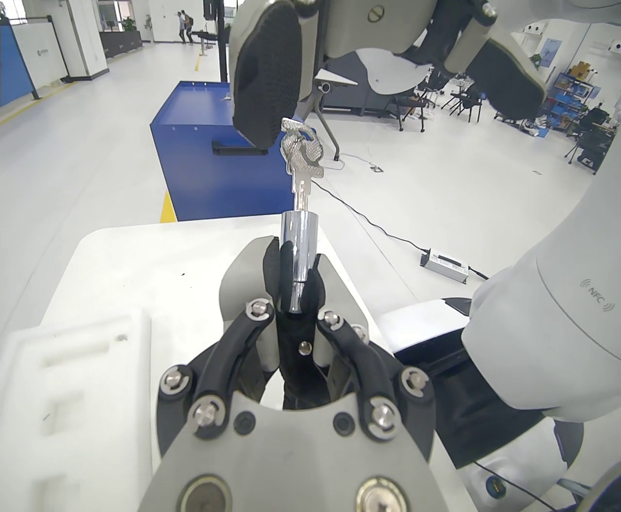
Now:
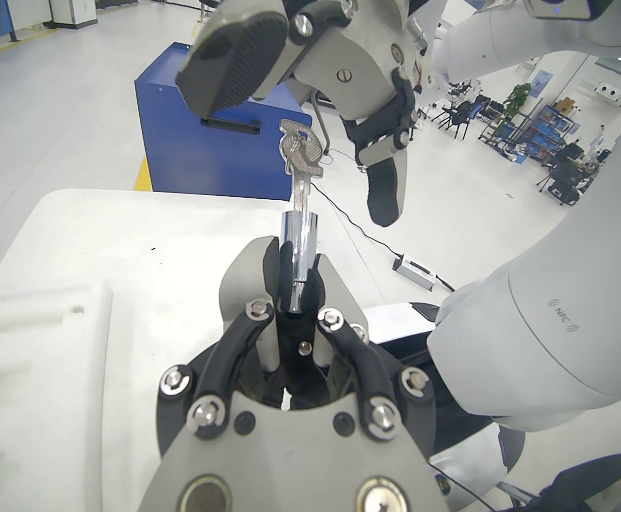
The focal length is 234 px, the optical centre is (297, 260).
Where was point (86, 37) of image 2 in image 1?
[101, 87]
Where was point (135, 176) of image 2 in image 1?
[160, 209]
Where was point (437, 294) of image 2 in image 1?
[471, 286]
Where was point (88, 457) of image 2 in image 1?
[140, 474]
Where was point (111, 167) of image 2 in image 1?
[139, 202]
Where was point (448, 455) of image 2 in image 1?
[501, 455]
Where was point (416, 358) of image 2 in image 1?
[455, 356]
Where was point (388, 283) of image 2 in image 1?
[417, 281]
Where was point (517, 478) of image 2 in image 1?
[578, 473]
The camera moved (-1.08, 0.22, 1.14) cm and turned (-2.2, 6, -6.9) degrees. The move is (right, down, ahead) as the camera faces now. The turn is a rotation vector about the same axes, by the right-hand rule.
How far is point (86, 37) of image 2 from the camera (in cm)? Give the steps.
Same point in image 1: (101, 87)
Lens distortion: too large to triangulate
Depth ≈ 331.5 cm
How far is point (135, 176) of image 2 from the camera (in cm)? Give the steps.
Same point in image 1: (160, 209)
Lens distortion: small
Without the rotation = (160, 209) rotated by (2.2, -6, 6.9) degrees = (132, 177)
Parallax in x = 132 − 135 = -3 px, too small to triangulate
Depth ≈ 146.9 cm
